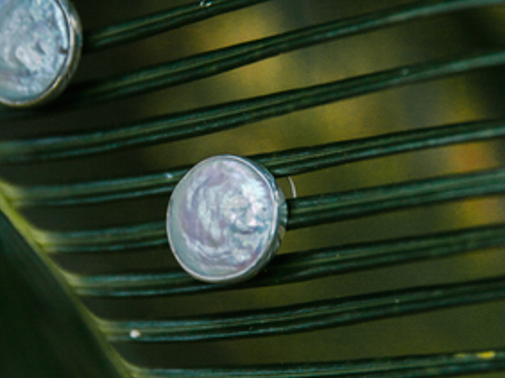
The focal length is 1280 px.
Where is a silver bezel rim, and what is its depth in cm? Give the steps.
Location: (273, 233)
Edges: (215, 283), (258, 165)
Size in the image = √((258 − 215)² + (283 − 165)²) = 126 px
Real size ≈ 1.2 cm
Depth = focal length × real size ÷ size in the image = 1280 × 1.2 ÷ 126 = 12.2 cm
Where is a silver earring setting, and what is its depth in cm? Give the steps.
Location: (226, 219)
Edges: (203, 280), (248, 162)
Size in the image = √((248 − 203)² + (280 − 162)²) = 126 px
Real size ≈ 1.3 cm
Depth = focal length × real size ÷ size in the image = 1280 × 1.3 ÷ 126 = 13.2 cm
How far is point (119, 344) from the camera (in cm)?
13.6
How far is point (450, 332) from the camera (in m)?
0.140
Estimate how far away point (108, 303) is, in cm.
14.1
